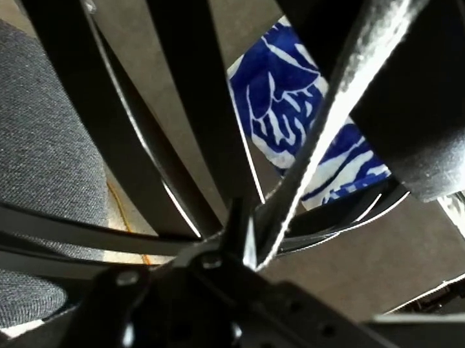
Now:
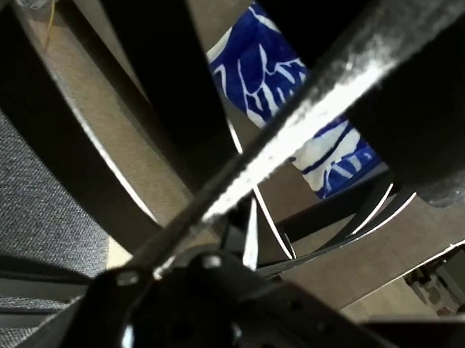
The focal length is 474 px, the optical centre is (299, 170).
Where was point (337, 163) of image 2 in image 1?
[336, 192]
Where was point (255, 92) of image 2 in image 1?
[261, 118]
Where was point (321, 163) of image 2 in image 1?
[320, 191]
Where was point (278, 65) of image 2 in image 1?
[285, 93]
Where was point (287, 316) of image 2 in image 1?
on the gripper
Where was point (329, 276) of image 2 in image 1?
hidden
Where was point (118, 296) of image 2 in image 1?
on the gripper
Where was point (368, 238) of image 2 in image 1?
[362, 269]
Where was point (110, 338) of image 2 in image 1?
on the gripper
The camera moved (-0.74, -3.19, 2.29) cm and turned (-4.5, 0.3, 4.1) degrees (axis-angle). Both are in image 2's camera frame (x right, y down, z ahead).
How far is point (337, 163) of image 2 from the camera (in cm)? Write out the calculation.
Match in image 1: (336, 192)
Lens distortion: small
Without the rotation = (336, 192) rotated by (4.5, -0.3, -4.1) degrees = (334, 152)
Disparity in y = 152 - 163 = -11 px
Pixels from centre = 152 - 170 = -18 px
Depth = (focal length * move down - pixels from centre * move ahead) / disparity = (474 * (-3.19) - (-18) * 2.29) / (-11) = (-1512.06 - (-41.22)) / (-11) = -1470.84 / (-11) = 133.7 cm
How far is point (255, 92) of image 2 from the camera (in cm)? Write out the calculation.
Match in image 1: (261, 118)
Lens distortion: small
Without the rotation = (261, 118) rotated by (4.5, -0.3, -4.1) degrees = (253, 83)
Disparity in y = 83 - 92 = -9 px, too small to triangulate
Depth ≈ 140.1 cm
